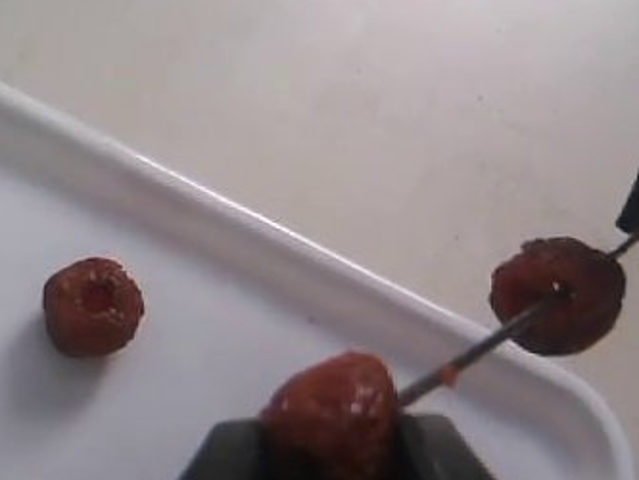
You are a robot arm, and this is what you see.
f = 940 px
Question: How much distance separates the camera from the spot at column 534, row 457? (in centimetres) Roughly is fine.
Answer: around 29 centimetres

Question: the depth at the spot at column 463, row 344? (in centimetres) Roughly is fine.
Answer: around 29 centimetres

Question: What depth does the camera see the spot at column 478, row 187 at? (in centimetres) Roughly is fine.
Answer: around 32 centimetres

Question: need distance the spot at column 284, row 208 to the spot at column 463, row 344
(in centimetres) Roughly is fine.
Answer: around 7 centimetres

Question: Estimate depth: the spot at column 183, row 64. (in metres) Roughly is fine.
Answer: around 0.30 metres

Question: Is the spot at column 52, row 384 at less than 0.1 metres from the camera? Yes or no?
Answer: no

